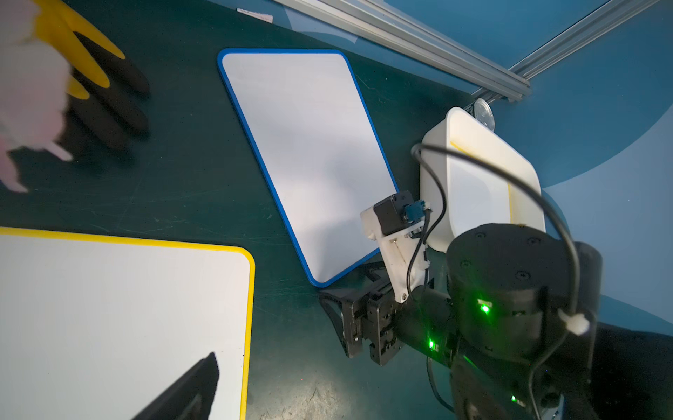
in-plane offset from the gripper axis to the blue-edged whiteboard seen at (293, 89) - 5.3 centimeters left, 9.7 centimeters up
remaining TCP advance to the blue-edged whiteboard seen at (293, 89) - 30.0 centimeters
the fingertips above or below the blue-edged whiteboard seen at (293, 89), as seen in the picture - below
